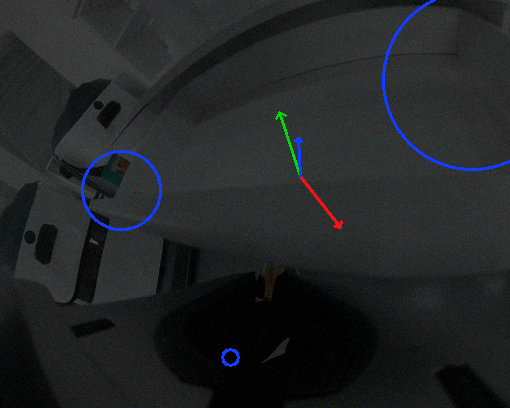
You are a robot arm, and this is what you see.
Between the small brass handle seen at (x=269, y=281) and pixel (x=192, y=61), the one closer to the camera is the small brass handle seen at (x=269, y=281).
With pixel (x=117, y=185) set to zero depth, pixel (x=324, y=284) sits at -60cm.
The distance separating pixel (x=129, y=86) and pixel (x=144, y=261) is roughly 115cm.
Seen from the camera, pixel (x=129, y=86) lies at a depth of 83cm.
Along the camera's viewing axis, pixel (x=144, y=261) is 75cm out.
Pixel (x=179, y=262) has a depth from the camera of 88cm.
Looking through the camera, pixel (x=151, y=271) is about 76cm away.
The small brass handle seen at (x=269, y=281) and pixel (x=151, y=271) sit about 92cm from each other.
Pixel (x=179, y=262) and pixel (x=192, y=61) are 95cm apart.
